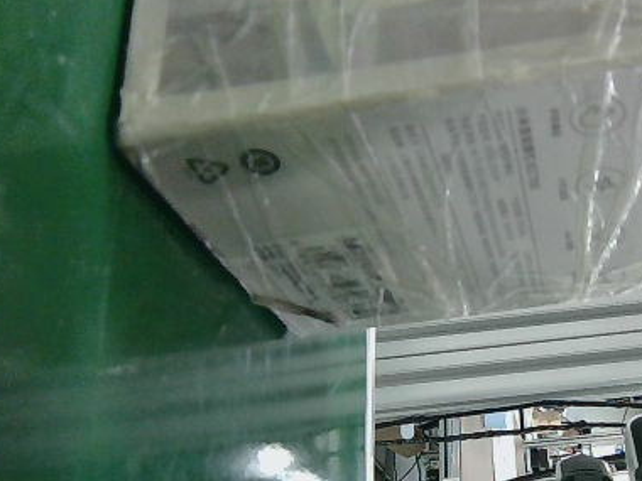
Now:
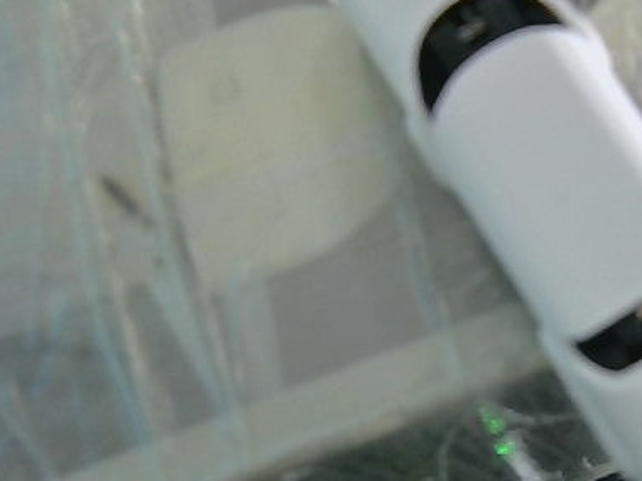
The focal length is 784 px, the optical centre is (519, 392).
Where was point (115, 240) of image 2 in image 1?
out of view
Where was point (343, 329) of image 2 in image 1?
out of view
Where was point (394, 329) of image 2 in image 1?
out of view
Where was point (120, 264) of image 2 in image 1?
out of view
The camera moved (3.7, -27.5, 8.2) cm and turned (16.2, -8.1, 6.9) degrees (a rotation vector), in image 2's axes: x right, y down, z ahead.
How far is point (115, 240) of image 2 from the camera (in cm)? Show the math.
Same point in image 1: out of view, so can't triangulate
Depth by eye ≈ 12.7 cm
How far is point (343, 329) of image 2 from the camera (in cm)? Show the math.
Same point in image 1: out of view, so can't triangulate
Depth by eye ≈ 11.2 cm
